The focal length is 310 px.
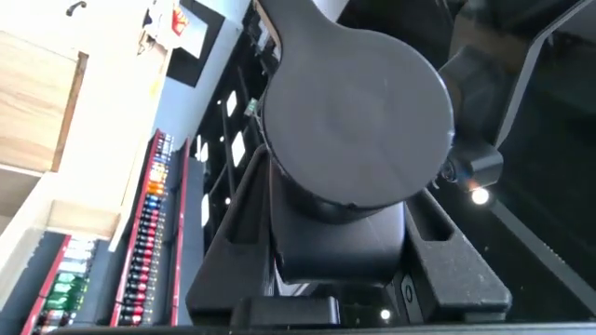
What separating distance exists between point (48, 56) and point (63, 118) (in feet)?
0.439

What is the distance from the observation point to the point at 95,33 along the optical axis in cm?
69.1

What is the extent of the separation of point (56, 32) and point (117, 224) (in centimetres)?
48.0

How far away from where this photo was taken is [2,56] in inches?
22.26

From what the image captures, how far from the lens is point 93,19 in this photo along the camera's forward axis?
76.0 cm

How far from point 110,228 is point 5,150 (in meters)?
0.296

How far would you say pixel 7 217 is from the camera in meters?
0.748

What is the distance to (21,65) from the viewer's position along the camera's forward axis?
581mm

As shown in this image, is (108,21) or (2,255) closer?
(2,255)

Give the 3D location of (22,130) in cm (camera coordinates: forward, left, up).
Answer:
(64.7, 59.5, 7.7)

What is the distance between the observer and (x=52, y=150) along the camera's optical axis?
68.6 centimetres

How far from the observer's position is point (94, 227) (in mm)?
845

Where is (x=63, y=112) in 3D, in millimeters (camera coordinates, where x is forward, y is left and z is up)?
(649, 507, 118)

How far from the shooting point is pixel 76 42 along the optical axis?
59.1 cm

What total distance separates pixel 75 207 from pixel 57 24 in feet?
1.479

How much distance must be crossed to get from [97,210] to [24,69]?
38.9 centimetres

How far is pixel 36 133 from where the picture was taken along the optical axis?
657 millimetres

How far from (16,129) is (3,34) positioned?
0.199 metres

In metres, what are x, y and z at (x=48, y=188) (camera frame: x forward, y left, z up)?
(0.669, 0.556, -0.049)
